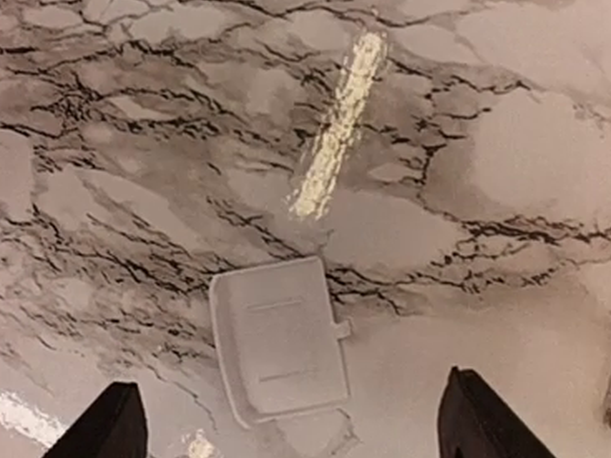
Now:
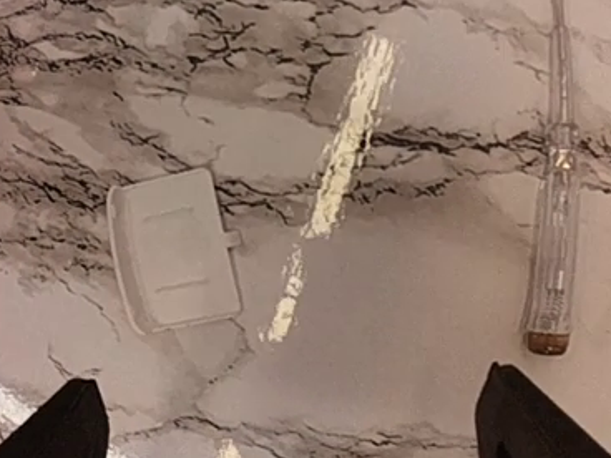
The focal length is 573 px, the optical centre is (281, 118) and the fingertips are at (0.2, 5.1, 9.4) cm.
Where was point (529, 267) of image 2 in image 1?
out of view
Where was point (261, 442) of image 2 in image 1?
out of view
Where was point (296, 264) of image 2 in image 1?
[406, 354]
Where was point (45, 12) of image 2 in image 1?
[122, 60]
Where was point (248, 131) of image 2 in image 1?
[360, 217]
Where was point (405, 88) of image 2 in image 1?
[518, 176]
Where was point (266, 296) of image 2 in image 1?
[374, 384]
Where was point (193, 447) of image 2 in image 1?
out of view
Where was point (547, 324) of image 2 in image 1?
out of view
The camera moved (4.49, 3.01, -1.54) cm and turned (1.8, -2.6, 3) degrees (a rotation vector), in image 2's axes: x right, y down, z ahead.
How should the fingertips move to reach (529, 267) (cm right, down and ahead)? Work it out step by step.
Same point in image 1: out of view, so can't triangulate
Depth ≈ 17.0 cm
Right of the camera ≈ 8.1 cm
Down from the camera ≈ 4.8 cm
From the fingertips = (right, down, depth) - fingertips = (8.1, 4.8, 17.0) - (0.2, 5.1, 9.4) = (7.9, -0.3, 7.6) cm
Is that point where the fingertips would close? no
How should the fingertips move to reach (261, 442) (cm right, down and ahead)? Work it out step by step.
Same point in image 1: out of view, so can't triangulate
Depth ≈ 16.2 cm
Right of the camera ≈ -0.6 cm
Down from the camera ≈ 10.3 cm
From the fingertips = (right, down, depth) - fingertips = (-0.6, 10.3, 16.2) - (0.2, 5.1, 9.4) = (-0.8, 5.2, 6.8) cm
Is that point where the fingertips would close? no
